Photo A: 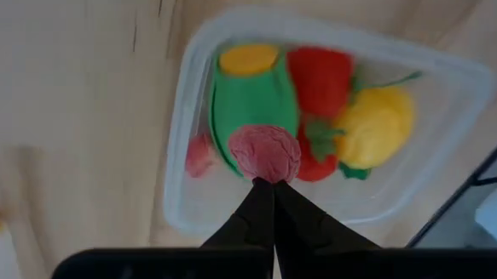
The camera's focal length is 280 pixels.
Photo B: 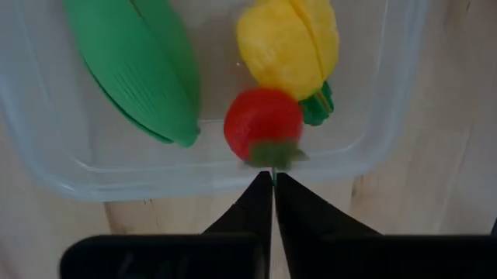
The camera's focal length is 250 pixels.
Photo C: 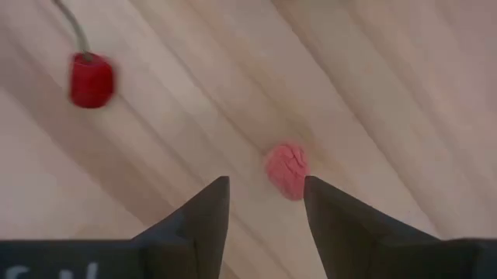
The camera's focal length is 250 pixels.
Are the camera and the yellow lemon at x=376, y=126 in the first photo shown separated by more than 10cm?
yes
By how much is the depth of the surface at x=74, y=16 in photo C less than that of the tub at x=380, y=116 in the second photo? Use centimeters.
4.8
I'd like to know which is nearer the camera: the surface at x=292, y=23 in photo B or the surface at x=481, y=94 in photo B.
surface at x=292, y=23 in photo B
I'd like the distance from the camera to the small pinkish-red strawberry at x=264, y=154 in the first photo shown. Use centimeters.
11.3
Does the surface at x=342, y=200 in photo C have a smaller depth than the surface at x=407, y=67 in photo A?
yes
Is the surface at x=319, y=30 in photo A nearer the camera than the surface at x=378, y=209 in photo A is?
yes
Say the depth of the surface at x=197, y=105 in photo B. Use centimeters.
13.6
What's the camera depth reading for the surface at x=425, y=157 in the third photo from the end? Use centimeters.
26.6
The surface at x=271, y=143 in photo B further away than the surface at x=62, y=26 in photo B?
no
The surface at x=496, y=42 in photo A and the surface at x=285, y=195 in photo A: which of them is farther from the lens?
surface at x=496, y=42 in photo A
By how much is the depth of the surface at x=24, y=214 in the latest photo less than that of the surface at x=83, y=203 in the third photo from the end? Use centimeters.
2.9
